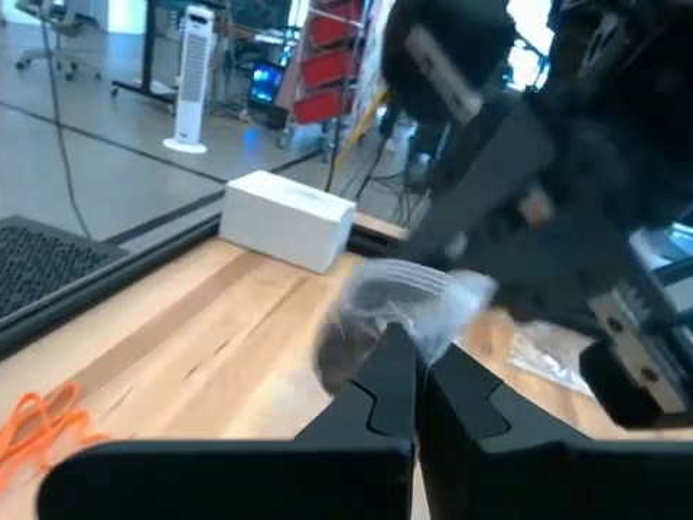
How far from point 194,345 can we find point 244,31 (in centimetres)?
426.2

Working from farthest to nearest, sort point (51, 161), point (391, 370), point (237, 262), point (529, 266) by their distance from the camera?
point (51, 161), point (237, 262), point (529, 266), point (391, 370)

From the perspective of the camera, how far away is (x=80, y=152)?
2764 millimetres

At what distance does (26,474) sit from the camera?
295mm

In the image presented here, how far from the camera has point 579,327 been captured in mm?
668

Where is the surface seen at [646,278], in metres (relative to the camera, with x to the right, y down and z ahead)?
(0.101, 0.006, 0.152)

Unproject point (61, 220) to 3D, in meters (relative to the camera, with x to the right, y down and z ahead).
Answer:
(-1.210, -0.168, 2.030)

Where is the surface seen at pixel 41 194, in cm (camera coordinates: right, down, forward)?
(-139.9, -30.1, 219.5)

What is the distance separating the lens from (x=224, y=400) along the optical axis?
0.391 m

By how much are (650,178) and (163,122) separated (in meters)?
4.079

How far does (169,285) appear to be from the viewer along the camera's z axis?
20.61 inches

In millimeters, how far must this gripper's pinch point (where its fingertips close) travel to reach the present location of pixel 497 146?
77

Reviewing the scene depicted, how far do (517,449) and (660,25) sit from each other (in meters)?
0.140

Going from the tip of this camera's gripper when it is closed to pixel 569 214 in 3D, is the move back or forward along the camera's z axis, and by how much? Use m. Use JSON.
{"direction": "forward", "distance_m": 0.036}

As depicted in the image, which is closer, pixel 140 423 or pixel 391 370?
pixel 391 370

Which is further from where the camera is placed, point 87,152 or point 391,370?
point 87,152

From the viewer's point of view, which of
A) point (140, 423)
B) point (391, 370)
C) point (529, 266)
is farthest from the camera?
point (140, 423)

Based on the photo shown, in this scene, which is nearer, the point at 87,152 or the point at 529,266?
the point at 529,266

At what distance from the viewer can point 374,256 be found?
715 millimetres

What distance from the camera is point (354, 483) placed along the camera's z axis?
0.115 ft

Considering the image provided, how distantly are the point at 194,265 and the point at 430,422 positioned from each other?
0.533 metres

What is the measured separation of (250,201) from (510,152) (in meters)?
0.505

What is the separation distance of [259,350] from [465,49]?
1.164 ft

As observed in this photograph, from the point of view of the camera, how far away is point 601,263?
14.5cm

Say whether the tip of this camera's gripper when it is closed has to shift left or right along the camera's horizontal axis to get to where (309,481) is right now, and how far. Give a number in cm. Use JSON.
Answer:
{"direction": "left", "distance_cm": 1.8}

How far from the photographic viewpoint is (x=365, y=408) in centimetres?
6.5

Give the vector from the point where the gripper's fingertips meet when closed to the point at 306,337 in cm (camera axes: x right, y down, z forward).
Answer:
(-5.7, 6.2, 39.0)
